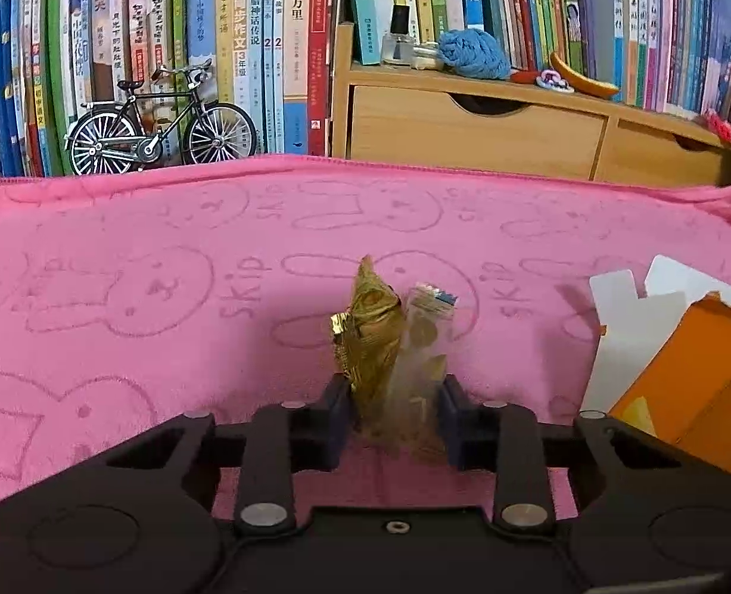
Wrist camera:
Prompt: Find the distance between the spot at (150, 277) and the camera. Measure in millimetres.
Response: 224 millimetres.

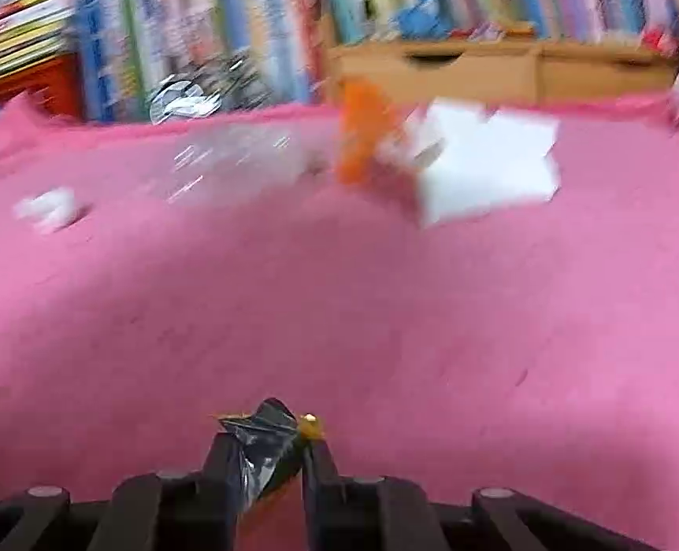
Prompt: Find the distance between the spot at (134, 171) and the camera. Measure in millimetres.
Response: 561 millimetres.

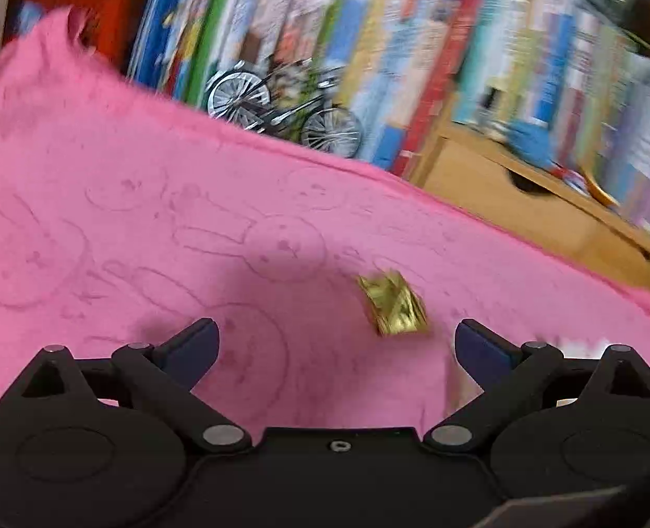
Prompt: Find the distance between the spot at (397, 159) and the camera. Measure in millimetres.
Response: 417 millimetres.

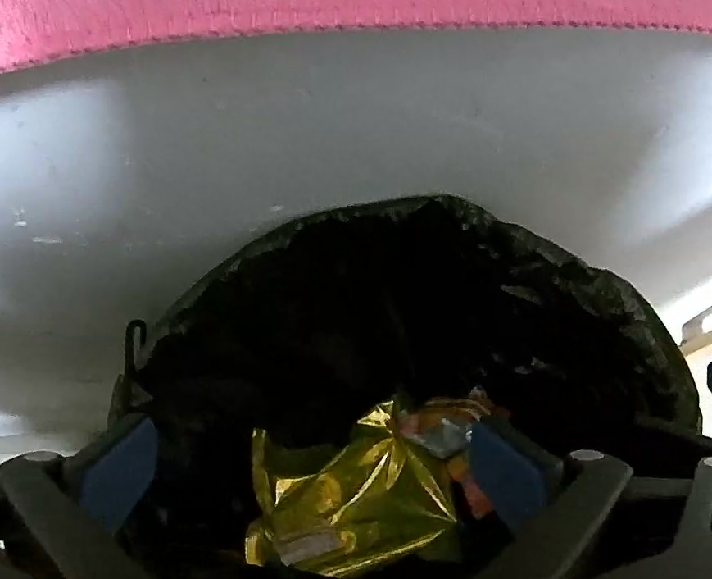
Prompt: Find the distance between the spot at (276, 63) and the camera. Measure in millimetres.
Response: 208 millimetres.

